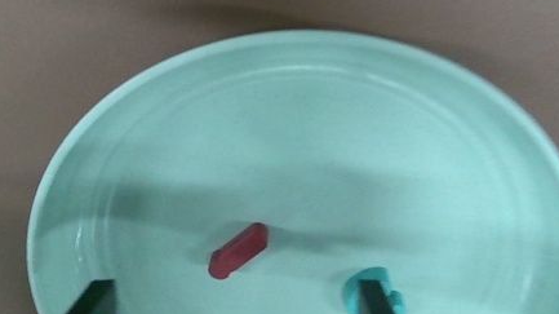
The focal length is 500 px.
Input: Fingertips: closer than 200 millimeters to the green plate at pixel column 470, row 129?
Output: yes
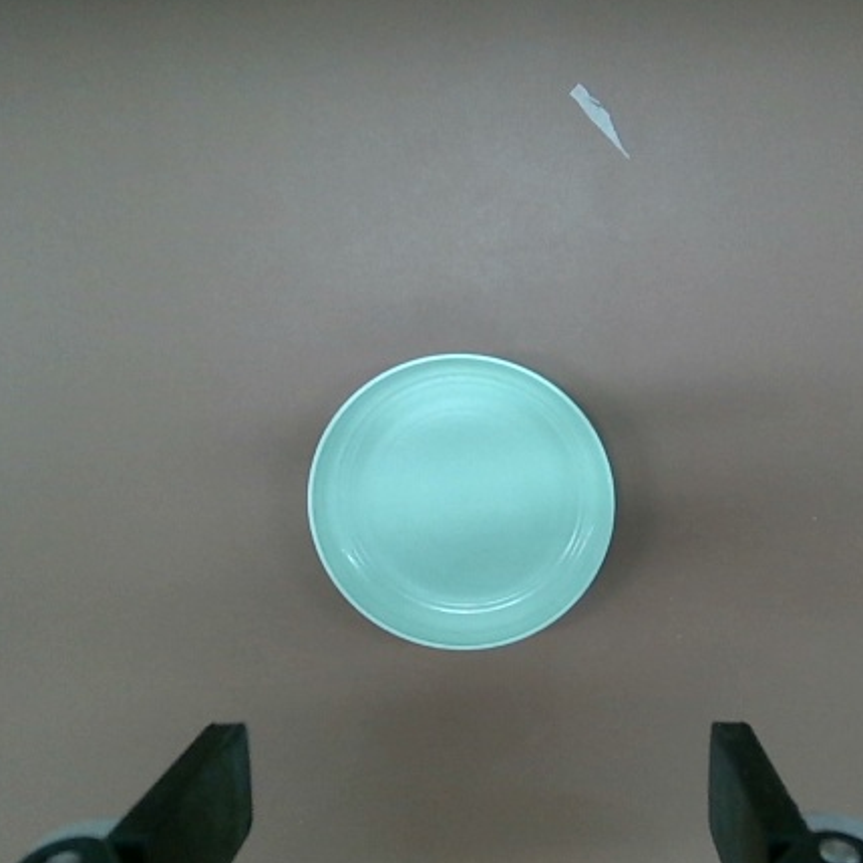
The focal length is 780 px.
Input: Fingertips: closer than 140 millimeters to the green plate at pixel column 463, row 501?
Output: no
